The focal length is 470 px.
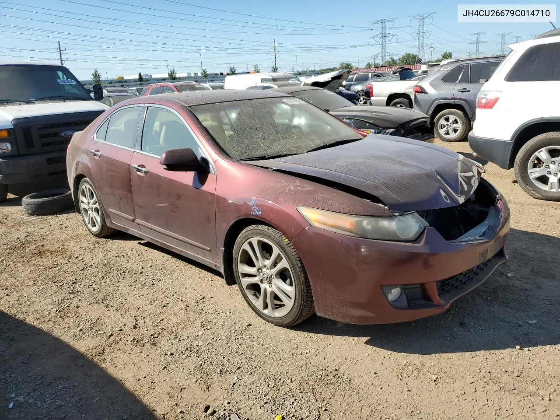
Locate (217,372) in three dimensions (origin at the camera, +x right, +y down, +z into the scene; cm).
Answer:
(-39, 100, 287)

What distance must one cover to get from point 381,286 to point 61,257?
3.65 meters

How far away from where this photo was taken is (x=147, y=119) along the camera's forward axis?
14.1 feet

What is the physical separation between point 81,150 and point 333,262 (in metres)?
3.62

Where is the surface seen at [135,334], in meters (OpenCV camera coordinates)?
(-1.04, 0.90, 3.36)

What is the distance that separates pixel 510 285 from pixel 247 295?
206 centimetres

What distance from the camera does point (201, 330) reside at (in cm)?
335

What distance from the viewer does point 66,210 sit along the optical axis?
6840mm

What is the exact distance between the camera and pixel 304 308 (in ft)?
9.97

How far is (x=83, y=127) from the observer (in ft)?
25.1

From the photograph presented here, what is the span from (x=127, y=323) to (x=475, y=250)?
2543mm

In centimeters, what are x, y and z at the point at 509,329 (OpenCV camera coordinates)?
(152, 79, 308)

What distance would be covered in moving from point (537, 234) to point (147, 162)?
384 centimetres

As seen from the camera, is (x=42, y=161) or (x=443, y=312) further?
(x=42, y=161)

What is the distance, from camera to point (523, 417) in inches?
91.7

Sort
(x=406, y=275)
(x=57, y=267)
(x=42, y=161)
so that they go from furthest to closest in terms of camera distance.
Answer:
(x=42, y=161) > (x=57, y=267) > (x=406, y=275)

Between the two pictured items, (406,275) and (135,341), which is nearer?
(406,275)

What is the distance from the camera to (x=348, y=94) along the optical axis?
1597 centimetres

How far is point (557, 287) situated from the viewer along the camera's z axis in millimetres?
3564

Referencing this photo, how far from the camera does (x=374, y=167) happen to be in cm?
328

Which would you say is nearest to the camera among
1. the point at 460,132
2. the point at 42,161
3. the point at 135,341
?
the point at 135,341

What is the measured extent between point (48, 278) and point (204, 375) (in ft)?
7.77
